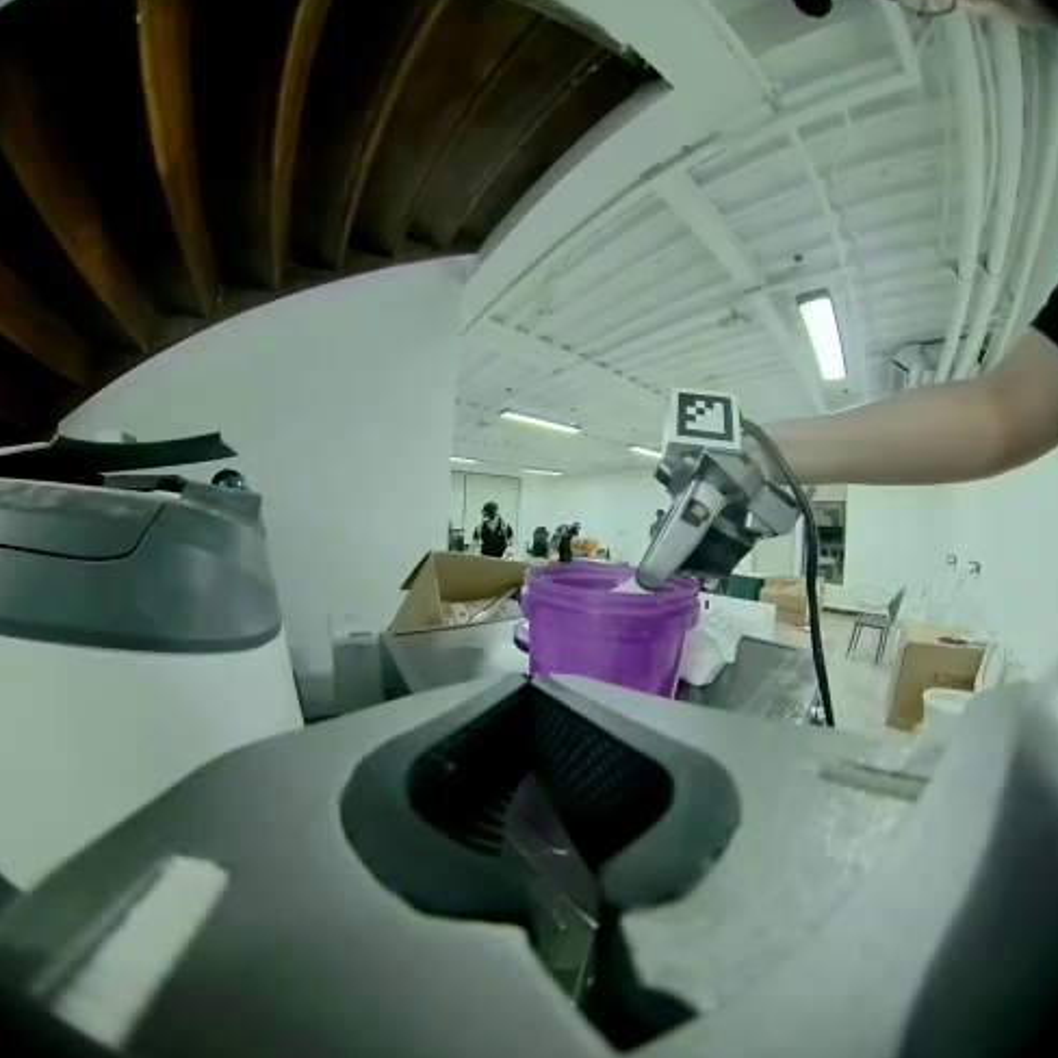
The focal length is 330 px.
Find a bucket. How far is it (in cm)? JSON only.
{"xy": [588, 631], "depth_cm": 23.7}
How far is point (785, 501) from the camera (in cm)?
24.4
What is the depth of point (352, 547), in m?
1.303
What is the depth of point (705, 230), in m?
1.103
